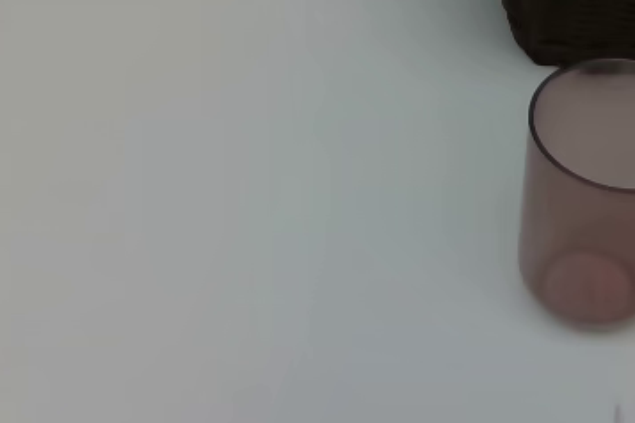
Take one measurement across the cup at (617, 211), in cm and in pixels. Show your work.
True size ≈ 10.9 cm
Edges: (610, 326), (628, 60)
Apparent size = √((628 − 610)² + (326 − 60)²) = 267 px
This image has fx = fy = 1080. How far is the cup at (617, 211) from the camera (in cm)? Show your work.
Depth = focal length × true size ÷ apparent size = 1080 × 10.9 ÷ 267 = 44.1 cm
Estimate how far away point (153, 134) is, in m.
0.521
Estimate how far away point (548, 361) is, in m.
0.448
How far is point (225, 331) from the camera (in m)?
0.450
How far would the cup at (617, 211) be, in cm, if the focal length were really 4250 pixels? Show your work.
Depth = focal length × true size ÷ apparent size = 4250 × 10.9 ÷ 267 = 173.5 cm
